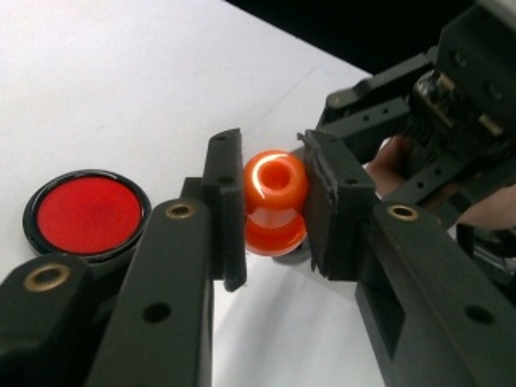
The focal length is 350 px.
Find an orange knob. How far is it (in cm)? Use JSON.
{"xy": [274, 181], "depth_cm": 10.4}
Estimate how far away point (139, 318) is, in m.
0.05
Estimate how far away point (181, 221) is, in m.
0.07
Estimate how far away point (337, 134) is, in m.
0.17
